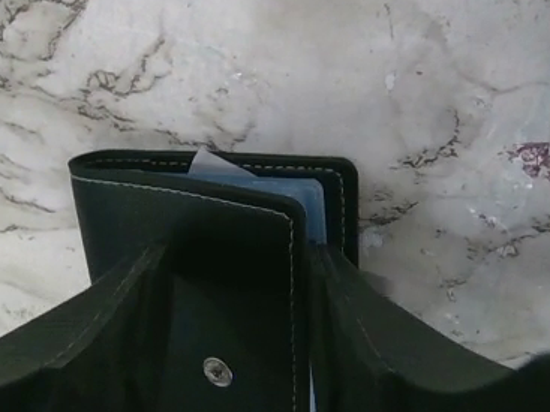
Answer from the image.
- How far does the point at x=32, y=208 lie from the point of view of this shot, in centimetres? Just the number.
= 18.6
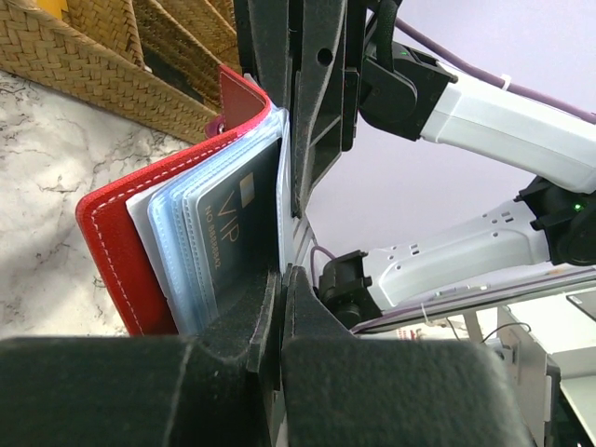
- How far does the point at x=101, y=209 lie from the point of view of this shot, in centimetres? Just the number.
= 9.2
